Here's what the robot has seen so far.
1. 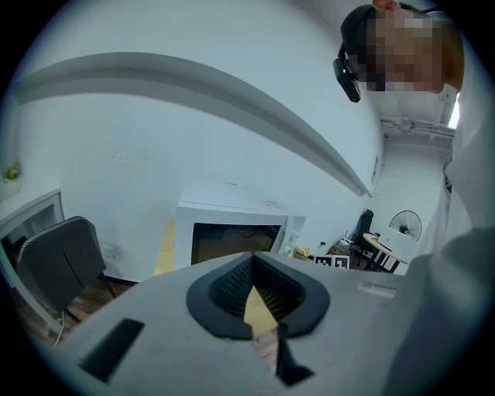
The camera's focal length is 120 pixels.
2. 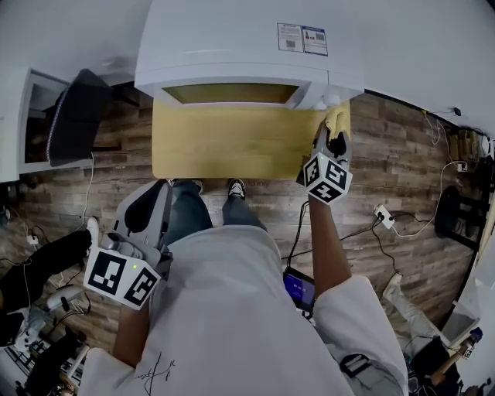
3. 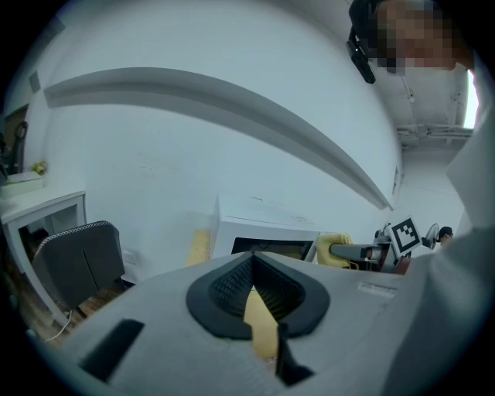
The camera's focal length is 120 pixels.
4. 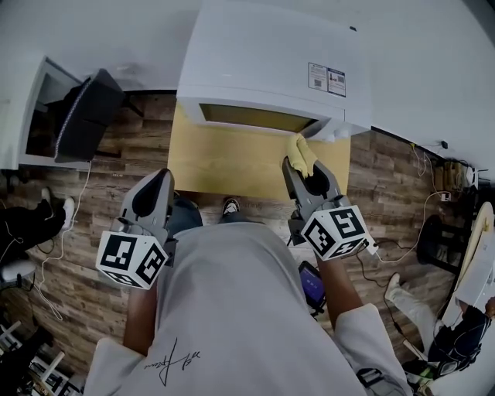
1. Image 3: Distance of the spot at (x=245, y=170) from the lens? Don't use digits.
sixty-seven centimetres
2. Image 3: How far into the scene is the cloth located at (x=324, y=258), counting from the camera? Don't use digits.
twenty-two centimetres
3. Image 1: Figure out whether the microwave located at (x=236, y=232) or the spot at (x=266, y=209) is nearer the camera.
the microwave located at (x=236, y=232)
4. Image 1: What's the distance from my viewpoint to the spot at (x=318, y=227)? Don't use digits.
one hundred thirty-four centimetres
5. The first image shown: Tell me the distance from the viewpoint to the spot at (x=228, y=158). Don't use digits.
sixty-six centimetres
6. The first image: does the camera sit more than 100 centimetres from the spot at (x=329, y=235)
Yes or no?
yes
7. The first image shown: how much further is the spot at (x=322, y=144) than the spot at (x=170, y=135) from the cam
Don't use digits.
thirty-four centimetres
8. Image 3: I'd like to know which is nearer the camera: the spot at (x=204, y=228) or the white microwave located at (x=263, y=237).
the white microwave located at (x=263, y=237)
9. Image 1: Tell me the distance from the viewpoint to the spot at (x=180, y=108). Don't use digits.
forty-seven centimetres
